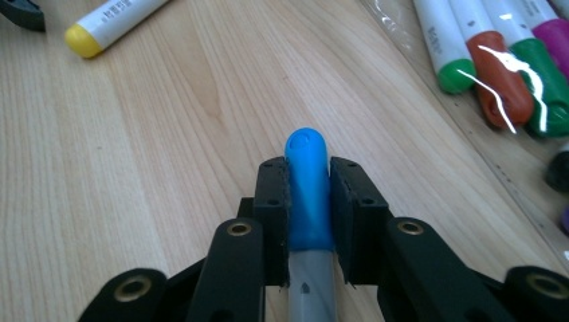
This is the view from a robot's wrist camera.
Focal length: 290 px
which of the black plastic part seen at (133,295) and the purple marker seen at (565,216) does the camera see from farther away the purple marker
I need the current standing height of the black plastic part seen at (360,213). roughly 1.1 inches
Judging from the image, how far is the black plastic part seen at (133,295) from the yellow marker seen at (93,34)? roughly 5.2 inches
